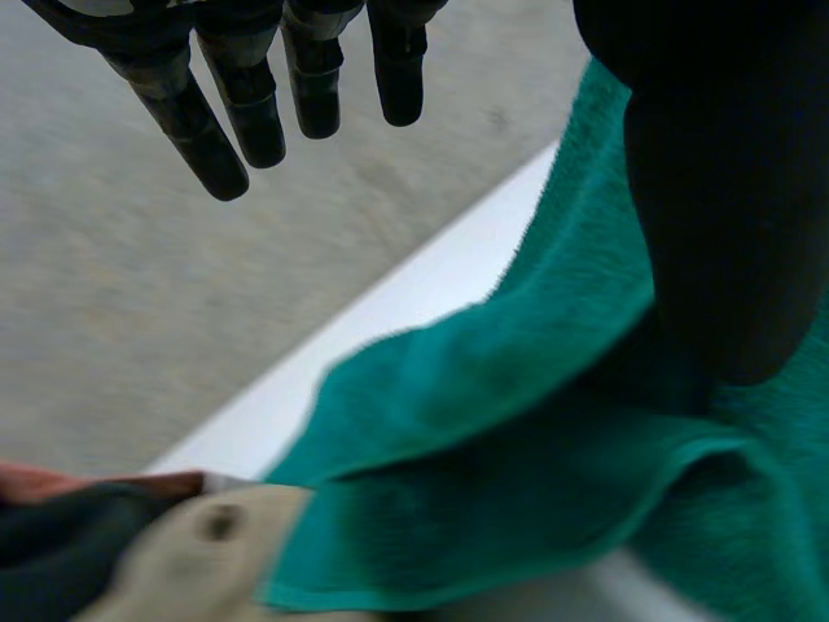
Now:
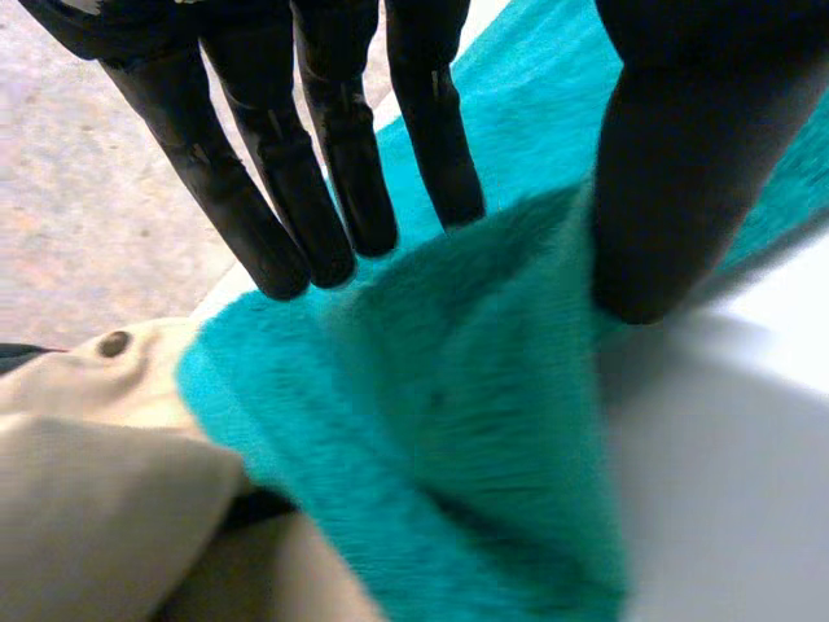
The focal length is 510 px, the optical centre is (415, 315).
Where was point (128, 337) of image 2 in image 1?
[240, 515]
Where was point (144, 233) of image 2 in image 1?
[216, 304]
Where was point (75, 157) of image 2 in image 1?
[165, 217]
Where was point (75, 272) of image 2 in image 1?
[135, 332]
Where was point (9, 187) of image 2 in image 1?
[93, 238]
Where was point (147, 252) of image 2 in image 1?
[212, 321]
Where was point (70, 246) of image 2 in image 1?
[137, 305]
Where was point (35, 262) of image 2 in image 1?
[98, 316]
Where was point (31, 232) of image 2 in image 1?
[102, 286]
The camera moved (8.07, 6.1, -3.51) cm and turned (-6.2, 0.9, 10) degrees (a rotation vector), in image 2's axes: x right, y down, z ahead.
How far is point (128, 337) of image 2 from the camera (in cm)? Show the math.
Same point in image 1: (240, 515)
Lens distortion: small
Corrected for the turn = (240, 515) rotated by (6.2, -0.9, -10) degrees = (269, 481)
Parallax in y = 481 - 337 = 144 px
Pixels from centre = 481 - 315 = 166 px
Depth = (focal length * move down - pixels from centre * move ahead) / parallax = (510 * 6.1 - 166 * (-3.51)) / 144 = (3111 - (-582.66)) / 144 = 3693.66 / 144 = 25.7 cm
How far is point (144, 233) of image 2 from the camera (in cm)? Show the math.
Same point in image 1: (216, 304)
Lens distortion: small
Corrected for the turn = (216, 304) rotated by (6.2, -0.9, -10) degrees = (202, 284)
Parallax in x = 202 - 144 = 58 px
Pixels from centre = 202 - 415 = -213 px
Depth = (focal length * move right - pixels from centre * move ahead) / parallax = (510 * 8.07 - (-213) * (-3.51)) / 58 = (4115.7 - 747.63) / 58 = 3368.07 / 58 = 58.1 cm
